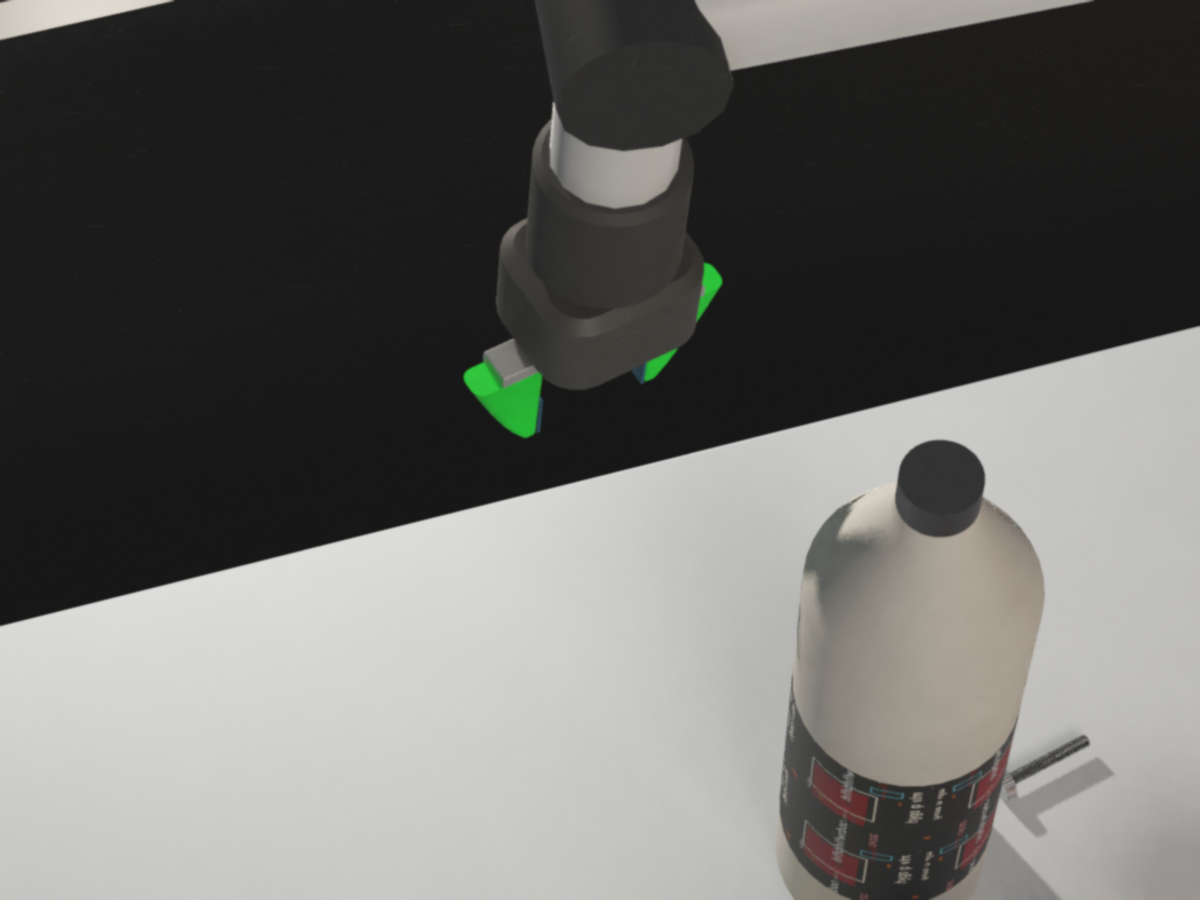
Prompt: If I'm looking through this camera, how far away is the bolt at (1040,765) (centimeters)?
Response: Approximately 143 centimetres

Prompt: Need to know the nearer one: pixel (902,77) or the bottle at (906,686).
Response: The bottle at (906,686)

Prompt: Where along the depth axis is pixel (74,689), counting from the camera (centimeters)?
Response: Approximately 146 centimetres

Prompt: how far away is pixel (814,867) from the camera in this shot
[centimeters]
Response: Approximately 136 centimetres

